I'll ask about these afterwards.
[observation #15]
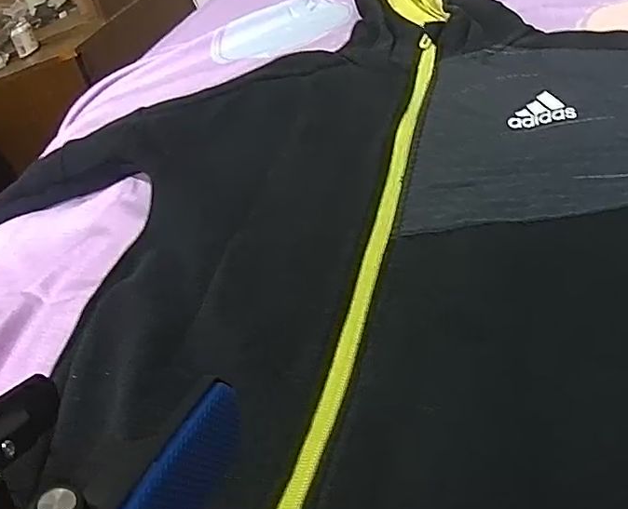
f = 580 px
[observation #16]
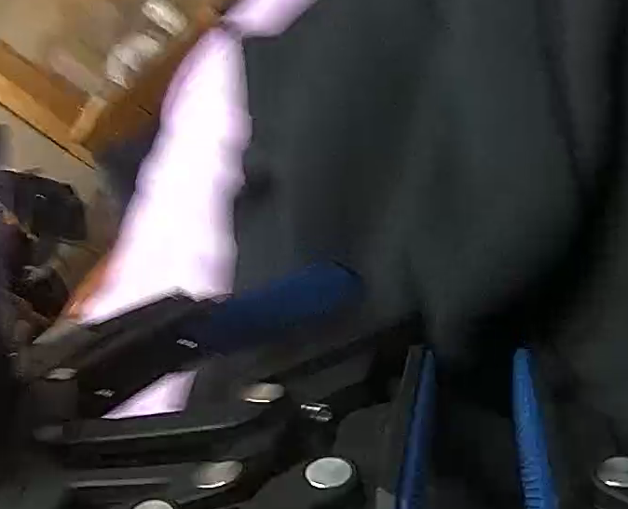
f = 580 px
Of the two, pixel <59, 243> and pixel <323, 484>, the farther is pixel <59, 243>.
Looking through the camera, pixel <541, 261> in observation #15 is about 10.0 inches away.
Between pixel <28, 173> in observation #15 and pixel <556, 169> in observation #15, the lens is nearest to pixel <556, 169> in observation #15.
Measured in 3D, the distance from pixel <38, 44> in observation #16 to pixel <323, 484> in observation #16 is 89.3 inches.
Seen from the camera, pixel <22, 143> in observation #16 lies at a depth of 153.3 inches.
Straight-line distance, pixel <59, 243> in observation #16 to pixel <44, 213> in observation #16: 8.4 inches.
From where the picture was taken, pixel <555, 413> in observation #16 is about 3.5 inches away.
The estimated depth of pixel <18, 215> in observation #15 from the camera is 18.9 inches.
